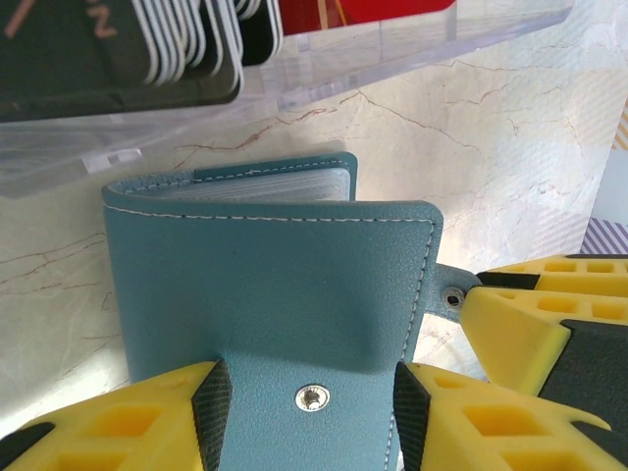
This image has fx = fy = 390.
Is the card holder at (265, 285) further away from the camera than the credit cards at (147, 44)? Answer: Yes
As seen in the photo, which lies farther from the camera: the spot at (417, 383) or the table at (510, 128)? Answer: The table at (510, 128)
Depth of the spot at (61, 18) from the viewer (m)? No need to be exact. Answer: 0.04 meters
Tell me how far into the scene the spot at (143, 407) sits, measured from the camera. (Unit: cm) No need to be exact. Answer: 7 centimeters
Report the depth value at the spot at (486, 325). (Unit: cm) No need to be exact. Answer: 13 centimeters
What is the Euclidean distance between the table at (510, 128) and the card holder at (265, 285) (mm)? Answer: 200 millimeters
